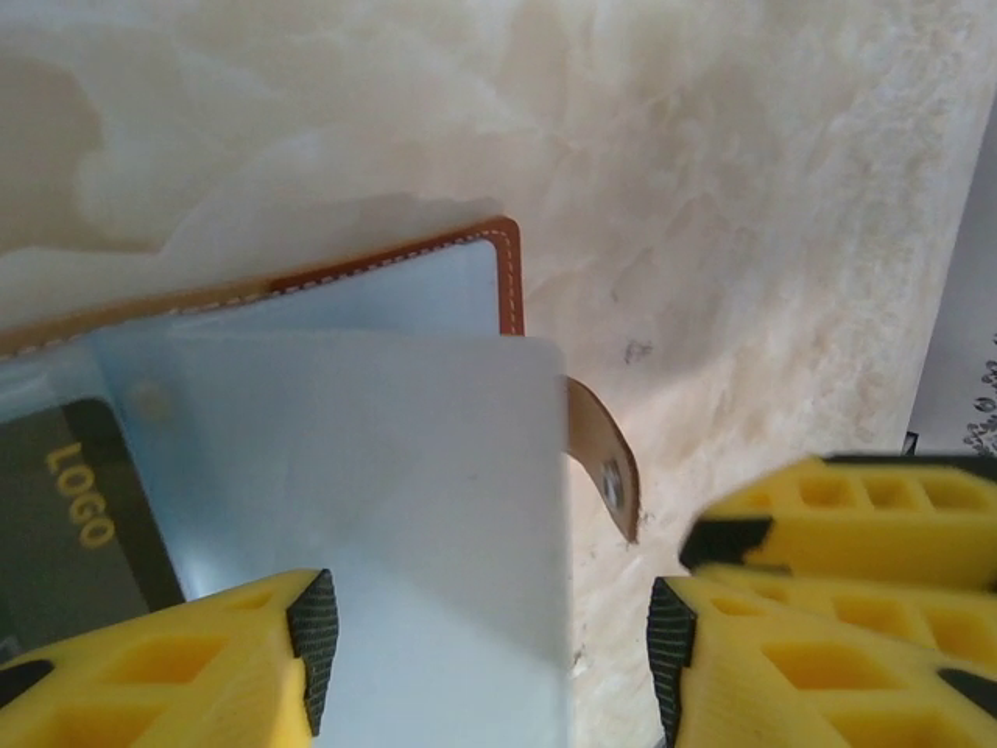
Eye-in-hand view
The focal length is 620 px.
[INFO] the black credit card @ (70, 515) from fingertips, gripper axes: Left 5.6 cm, up 2.0 cm, back 0.5 cm.
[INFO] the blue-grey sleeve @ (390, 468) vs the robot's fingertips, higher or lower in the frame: Higher.
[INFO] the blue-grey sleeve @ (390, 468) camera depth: 15.2 cm.
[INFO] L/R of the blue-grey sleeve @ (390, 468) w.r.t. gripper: Left.
